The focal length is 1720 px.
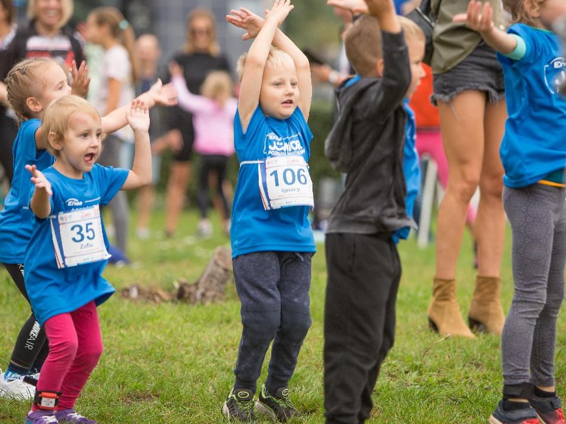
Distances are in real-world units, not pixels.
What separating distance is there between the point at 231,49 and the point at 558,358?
30.6 meters

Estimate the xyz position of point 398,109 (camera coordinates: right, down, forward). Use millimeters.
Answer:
(429, -379, 6355)

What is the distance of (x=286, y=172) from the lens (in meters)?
7.18

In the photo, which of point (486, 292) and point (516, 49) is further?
point (486, 292)

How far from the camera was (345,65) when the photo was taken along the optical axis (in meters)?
16.7

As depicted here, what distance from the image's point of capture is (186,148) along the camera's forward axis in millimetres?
20921

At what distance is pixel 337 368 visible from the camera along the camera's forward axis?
6.16 meters

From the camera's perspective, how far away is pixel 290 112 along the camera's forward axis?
7379 mm

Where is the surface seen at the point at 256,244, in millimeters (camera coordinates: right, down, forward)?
(-112, 136, 7154)

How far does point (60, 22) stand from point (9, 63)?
0.47 meters

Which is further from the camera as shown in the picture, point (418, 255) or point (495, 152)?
point (418, 255)

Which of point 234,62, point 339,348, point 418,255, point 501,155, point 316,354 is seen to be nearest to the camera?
point 339,348

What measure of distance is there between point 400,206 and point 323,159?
20043 mm

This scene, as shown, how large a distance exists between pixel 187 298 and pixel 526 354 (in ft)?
16.6

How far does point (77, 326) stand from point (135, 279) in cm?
623

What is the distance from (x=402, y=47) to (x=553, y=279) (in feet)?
6.81

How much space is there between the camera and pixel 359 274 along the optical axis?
20.3ft

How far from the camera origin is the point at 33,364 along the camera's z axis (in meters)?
8.44

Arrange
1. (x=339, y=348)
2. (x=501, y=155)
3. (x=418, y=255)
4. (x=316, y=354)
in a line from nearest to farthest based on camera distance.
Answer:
(x=339, y=348)
(x=501, y=155)
(x=316, y=354)
(x=418, y=255)

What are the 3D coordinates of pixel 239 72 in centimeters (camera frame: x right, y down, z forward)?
(-21, -69, 844)

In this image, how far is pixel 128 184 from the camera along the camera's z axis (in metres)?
7.56

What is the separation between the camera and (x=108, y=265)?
607 inches

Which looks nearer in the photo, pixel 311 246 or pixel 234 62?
pixel 311 246
